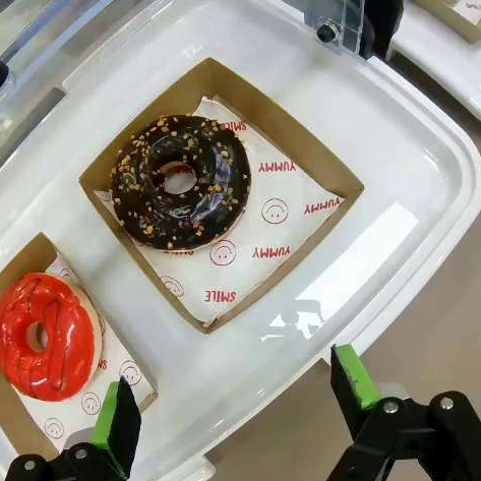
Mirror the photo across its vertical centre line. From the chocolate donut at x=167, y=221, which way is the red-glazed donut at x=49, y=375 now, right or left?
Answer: Right.
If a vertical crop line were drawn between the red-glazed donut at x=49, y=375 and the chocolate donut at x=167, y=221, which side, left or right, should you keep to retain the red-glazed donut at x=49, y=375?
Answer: Left.
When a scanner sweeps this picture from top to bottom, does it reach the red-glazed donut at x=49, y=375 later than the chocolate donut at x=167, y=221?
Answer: Yes.
